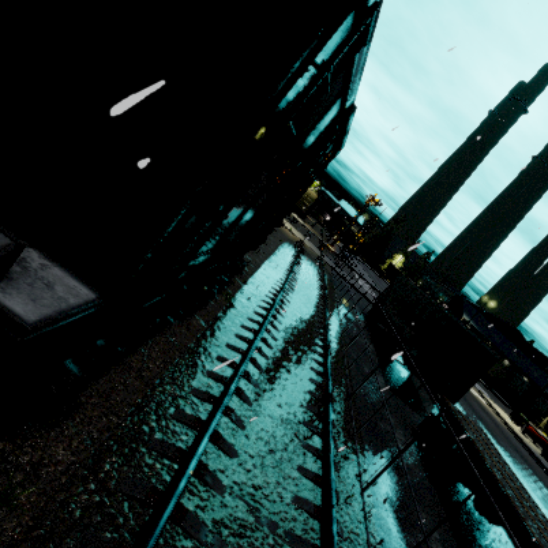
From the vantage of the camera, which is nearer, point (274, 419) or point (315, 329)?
point (274, 419)

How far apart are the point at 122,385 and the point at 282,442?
274 cm

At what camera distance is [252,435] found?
6.52 meters

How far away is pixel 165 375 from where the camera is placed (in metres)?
6.60

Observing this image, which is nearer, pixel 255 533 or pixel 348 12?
pixel 348 12

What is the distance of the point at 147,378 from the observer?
625cm

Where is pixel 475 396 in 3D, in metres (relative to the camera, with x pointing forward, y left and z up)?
(37.88, -18.95, -11.65)

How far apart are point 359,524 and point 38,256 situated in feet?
18.9

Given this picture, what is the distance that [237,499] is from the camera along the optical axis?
16.7 ft

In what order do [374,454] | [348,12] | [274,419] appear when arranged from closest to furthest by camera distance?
[348,12]
[274,419]
[374,454]

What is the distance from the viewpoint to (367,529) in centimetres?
634

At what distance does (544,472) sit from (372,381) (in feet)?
74.1

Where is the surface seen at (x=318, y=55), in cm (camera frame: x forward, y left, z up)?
(385, -40, 180)

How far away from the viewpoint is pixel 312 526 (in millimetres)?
5513

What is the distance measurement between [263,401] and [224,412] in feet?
4.56

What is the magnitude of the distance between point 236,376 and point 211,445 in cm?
167

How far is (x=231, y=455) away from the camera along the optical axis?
5724mm

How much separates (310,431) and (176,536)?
13.7 feet

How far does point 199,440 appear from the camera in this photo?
17.7ft

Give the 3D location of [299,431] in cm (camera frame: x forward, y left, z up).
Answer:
(767, -47, -290)

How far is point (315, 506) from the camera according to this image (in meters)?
5.82

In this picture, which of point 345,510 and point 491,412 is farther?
point 491,412

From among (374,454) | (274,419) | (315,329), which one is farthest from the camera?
(315,329)
